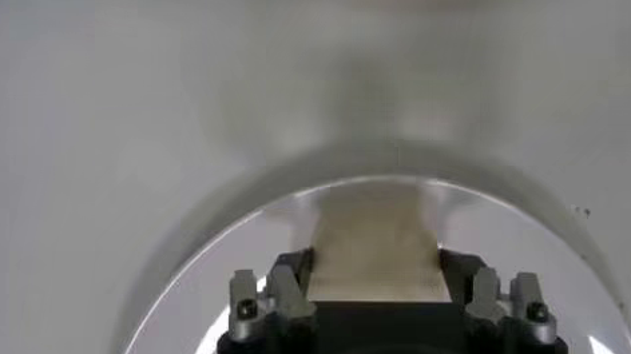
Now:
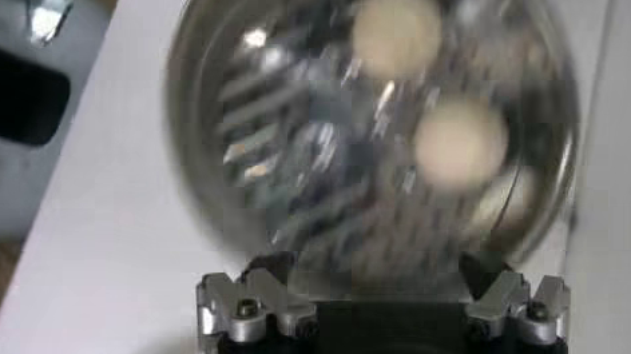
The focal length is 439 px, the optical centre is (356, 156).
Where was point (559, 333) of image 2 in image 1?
on the gripper
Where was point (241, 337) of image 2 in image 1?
on the gripper
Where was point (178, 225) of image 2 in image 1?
[157, 31]
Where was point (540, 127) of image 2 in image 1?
out of view
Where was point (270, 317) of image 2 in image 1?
on the gripper
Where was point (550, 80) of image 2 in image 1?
out of view
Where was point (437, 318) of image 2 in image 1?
on the gripper
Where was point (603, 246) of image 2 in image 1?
out of view
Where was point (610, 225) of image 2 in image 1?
out of view
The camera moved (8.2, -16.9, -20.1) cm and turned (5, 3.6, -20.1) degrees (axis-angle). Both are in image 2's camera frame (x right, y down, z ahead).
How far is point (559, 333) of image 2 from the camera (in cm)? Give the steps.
Same point in image 1: it moves with the camera, so can't triangulate
Depth ≈ 15.1 cm
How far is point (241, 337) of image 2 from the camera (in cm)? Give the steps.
Same point in image 1: it moves with the camera, so can't triangulate
Depth ≈ 14.3 cm
